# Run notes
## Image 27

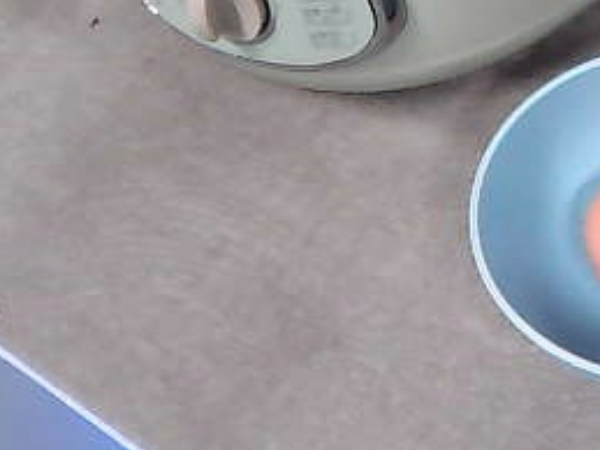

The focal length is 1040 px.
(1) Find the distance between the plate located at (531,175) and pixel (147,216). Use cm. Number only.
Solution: 16.8
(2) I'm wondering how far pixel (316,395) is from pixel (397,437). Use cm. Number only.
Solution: 3.6
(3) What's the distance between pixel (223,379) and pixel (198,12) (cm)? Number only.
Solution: 13.8
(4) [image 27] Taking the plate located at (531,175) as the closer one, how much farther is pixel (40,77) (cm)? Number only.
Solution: 13.4
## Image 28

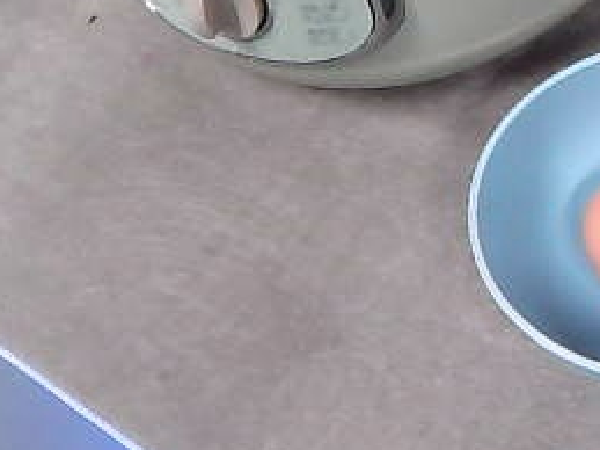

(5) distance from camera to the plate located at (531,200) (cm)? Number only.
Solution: 37.2
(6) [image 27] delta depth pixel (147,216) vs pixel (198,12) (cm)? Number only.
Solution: 6.7
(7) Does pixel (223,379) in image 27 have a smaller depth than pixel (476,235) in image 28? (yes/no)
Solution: no
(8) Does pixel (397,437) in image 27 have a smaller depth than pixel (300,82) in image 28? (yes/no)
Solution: yes
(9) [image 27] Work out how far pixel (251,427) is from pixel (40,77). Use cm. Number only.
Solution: 21.4
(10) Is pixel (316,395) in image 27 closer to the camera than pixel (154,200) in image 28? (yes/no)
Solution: yes
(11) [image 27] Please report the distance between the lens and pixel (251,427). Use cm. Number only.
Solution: 39.1
